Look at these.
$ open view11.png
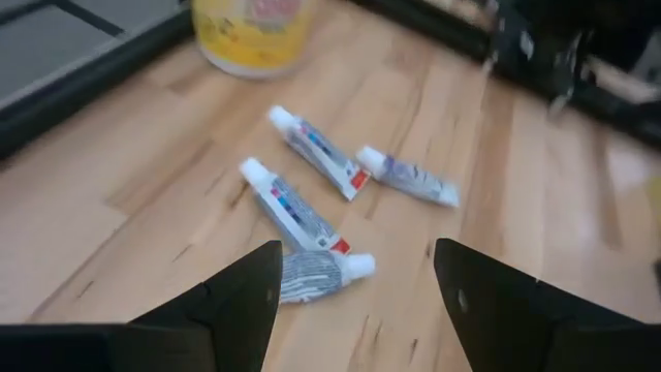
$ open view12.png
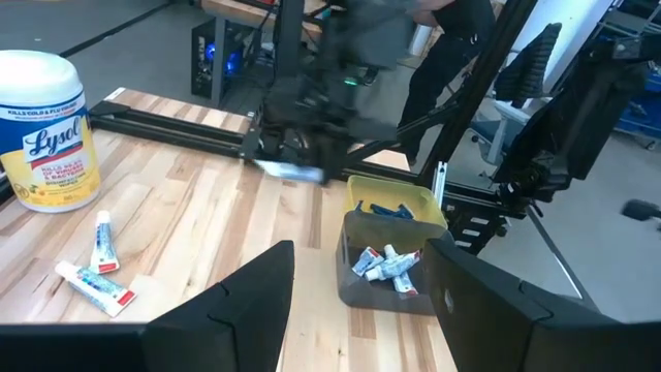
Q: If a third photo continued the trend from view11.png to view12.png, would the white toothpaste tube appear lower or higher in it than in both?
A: Lower.
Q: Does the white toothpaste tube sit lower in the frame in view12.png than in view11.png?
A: Yes.
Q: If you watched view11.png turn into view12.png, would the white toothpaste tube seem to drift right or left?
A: Left.
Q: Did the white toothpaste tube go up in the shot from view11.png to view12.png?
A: No.
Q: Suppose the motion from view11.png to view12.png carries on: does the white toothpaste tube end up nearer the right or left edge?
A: Left.
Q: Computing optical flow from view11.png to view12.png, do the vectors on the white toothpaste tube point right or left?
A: Left.
